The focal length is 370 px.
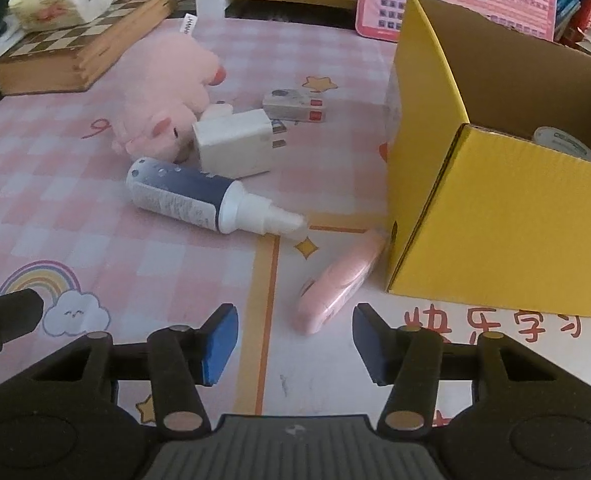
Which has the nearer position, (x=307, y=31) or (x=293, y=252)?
(x=293, y=252)

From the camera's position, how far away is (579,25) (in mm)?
450

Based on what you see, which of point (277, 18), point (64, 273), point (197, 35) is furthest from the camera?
point (277, 18)

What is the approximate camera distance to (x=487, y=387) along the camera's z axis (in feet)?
0.207

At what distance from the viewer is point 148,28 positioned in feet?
1.442

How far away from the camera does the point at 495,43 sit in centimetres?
26.7

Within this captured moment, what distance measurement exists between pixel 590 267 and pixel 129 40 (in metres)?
0.521

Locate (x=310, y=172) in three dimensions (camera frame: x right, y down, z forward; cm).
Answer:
(1.1, -5.0, 27.7)

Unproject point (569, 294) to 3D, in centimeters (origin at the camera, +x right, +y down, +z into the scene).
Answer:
(17.1, 3.6, 19.0)

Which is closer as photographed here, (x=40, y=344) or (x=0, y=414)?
(x=0, y=414)

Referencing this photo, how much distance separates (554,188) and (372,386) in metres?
0.129

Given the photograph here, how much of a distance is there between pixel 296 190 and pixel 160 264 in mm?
107

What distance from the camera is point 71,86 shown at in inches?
13.11

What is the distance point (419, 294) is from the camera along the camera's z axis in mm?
212

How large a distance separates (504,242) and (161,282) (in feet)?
0.614

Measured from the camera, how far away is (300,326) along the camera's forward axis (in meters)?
0.195

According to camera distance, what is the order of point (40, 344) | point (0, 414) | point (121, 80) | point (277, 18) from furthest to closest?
point (277, 18), point (121, 80), point (40, 344), point (0, 414)

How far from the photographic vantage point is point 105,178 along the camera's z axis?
260 millimetres

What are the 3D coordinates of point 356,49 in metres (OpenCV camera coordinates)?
(0.078, -0.240, 0.430)

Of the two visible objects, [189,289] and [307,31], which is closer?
[189,289]

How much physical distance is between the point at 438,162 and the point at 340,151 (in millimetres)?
154

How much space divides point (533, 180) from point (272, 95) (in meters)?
0.241

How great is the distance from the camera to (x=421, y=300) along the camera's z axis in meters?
0.214
